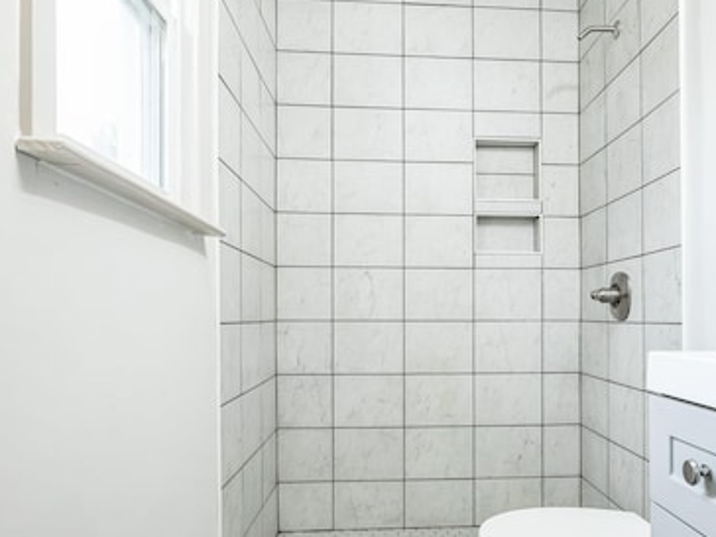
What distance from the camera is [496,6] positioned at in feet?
7.79

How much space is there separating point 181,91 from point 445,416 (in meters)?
1.49

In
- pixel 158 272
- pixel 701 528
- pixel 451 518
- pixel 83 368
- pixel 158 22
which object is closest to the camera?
pixel 701 528

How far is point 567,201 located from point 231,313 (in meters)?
1.38

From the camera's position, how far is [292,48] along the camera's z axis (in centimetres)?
239

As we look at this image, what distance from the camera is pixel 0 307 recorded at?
75cm

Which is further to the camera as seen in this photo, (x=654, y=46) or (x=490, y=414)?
(x=490, y=414)

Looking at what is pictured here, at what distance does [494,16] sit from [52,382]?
213 centimetres

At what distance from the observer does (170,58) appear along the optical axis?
147 cm

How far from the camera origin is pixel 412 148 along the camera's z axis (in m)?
2.36

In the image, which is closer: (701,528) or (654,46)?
(701,528)

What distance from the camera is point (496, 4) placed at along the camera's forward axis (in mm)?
2374

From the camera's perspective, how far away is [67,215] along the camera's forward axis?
35.1 inches

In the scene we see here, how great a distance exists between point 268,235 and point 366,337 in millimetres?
533

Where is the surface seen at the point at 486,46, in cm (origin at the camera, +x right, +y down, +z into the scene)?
(52, -88, 237)

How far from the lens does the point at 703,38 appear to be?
4.78ft

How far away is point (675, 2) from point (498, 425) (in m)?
1.56

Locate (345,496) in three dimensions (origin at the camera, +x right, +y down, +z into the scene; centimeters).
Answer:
(-4, 87, 231)

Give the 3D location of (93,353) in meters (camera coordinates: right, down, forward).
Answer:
(-0.39, 0.13, 0.96)

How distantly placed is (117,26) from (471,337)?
158 centimetres

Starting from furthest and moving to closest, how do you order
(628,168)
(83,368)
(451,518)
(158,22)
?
(451,518) → (628,168) → (158,22) → (83,368)

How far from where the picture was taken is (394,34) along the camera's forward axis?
2385mm
